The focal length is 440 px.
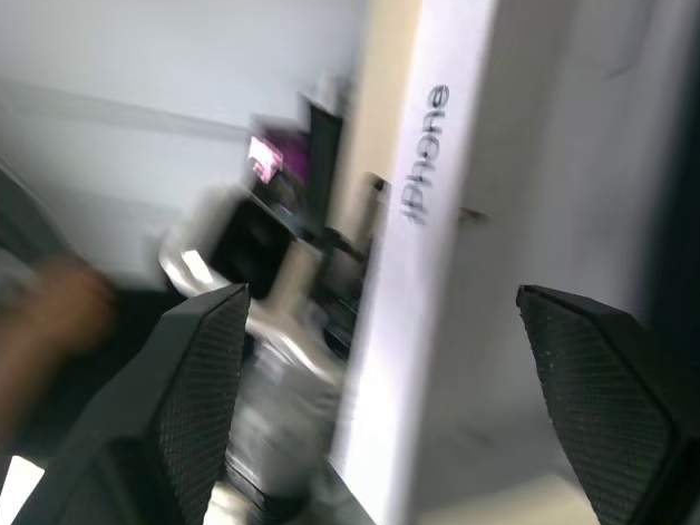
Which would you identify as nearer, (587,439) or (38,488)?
(38,488)

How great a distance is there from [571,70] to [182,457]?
0.157 metres

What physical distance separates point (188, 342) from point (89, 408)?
0.051ft

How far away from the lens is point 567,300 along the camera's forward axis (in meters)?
0.085

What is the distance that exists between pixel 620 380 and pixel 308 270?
0.518 feet

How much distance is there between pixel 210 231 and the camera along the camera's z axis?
0.598 ft

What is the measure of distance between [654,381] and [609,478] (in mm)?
19

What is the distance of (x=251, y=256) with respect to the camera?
19.0 cm

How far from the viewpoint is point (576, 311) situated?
7.9 cm

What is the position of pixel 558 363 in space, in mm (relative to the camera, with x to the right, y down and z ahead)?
(41, 20, 85)

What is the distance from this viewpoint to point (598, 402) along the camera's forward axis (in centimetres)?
7.2

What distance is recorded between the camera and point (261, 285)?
0.199 metres

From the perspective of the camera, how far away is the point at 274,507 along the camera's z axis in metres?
0.273

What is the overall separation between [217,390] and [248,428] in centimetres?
19.5

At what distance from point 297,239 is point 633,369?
0.514 feet

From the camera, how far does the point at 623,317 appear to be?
7.7cm

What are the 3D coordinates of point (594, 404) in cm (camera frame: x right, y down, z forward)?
(4.1, 2.4, 7.3)

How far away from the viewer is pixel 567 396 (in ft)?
0.269

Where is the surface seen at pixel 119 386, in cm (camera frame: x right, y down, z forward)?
(-3.2, 1.7, 6.1)
